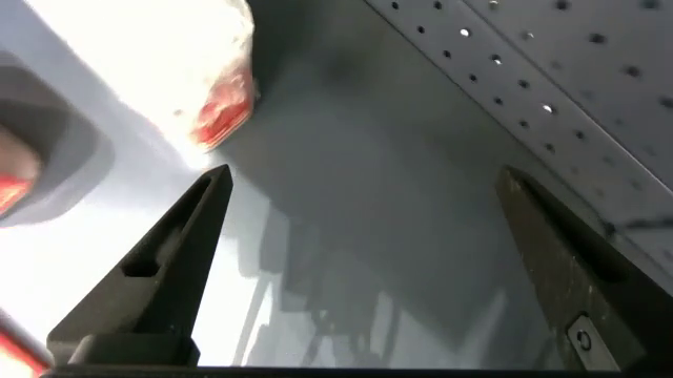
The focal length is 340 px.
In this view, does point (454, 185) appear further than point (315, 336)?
Yes

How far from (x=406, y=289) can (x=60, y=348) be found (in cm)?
19.0

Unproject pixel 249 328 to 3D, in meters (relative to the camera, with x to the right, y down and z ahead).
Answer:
(-0.048, 0.079, 0.197)

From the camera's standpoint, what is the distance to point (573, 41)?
0.191 m

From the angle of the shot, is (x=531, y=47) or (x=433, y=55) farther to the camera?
(x=433, y=55)

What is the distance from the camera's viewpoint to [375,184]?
23.5 cm

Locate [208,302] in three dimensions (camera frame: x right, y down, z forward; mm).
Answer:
(-71, 64, 196)

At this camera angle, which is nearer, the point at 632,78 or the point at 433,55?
the point at 632,78

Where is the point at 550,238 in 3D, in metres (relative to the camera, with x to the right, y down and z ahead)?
(0.057, 0.013, 0.091)

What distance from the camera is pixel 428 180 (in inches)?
9.62

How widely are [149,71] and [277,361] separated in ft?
0.530

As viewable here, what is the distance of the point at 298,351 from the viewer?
0.199 metres

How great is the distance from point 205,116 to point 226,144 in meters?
0.053

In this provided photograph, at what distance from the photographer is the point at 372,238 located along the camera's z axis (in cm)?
22.6

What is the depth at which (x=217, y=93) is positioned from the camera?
0.513 feet

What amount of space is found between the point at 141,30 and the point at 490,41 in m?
0.200

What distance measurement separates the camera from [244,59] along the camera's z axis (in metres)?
0.154

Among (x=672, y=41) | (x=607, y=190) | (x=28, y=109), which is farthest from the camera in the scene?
(x=607, y=190)

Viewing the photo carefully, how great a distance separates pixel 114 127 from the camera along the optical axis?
0.207 m

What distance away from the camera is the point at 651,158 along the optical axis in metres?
0.211

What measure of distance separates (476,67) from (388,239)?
136 mm

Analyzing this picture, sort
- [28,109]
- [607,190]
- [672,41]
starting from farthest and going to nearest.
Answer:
[607,190] → [28,109] → [672,41]

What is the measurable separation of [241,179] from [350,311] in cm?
10.6
